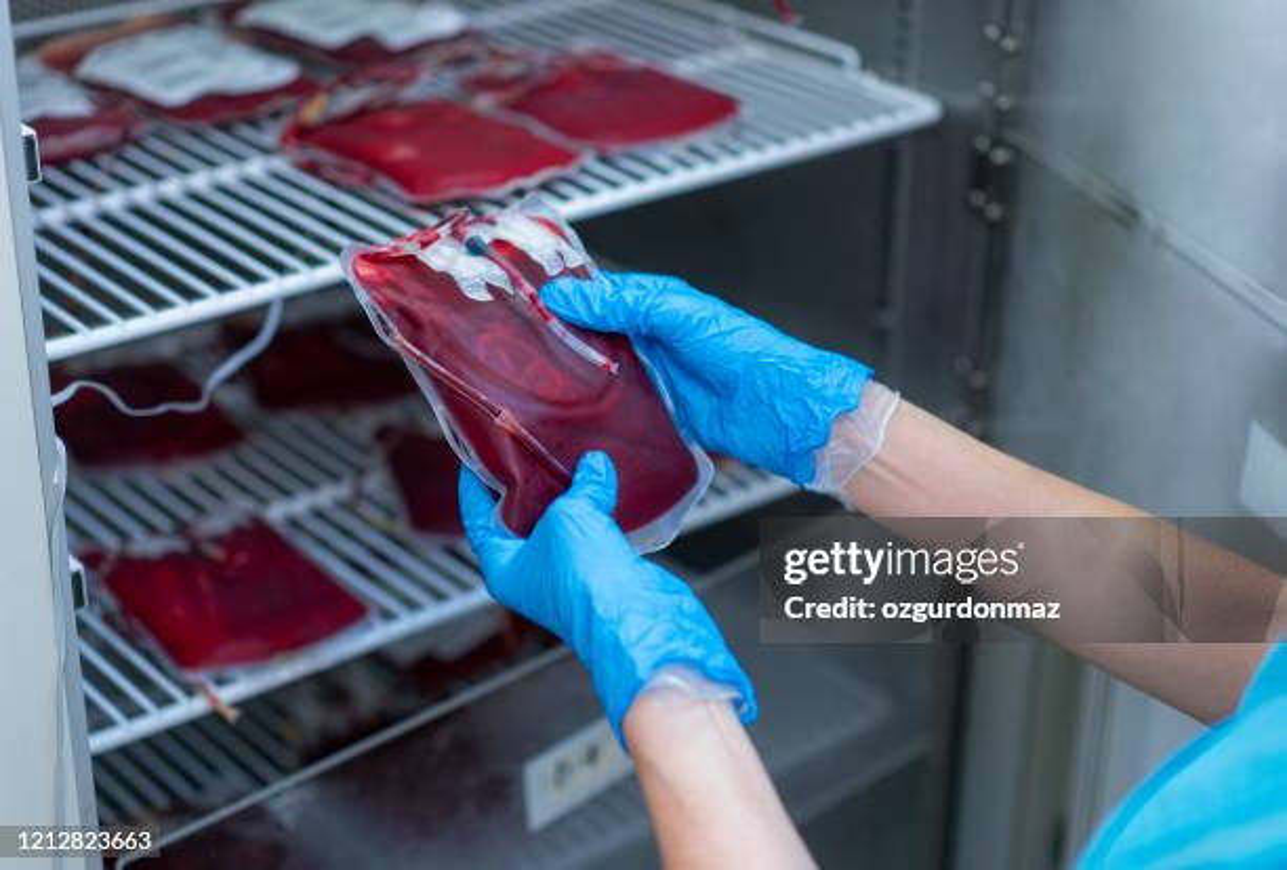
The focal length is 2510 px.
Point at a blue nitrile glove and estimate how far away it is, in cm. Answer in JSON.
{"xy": [722, 366], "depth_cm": 122.9}
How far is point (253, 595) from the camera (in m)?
1.463
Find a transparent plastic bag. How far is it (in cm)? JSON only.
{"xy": [528, 370], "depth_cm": 120.0}
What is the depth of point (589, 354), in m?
1.221
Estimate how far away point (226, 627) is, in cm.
142.3
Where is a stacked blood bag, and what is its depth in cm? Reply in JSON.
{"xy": [226, 597], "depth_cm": 145.9}
